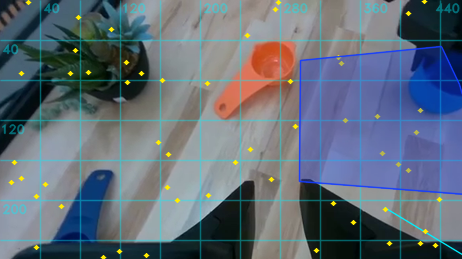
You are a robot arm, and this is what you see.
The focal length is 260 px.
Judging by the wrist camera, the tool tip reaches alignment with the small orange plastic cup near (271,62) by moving up.
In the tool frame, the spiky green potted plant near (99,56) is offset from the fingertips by 0.174 m left, 0.053 m up and 0.193 m forward.
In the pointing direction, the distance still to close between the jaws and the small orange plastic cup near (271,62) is 0.293 m.
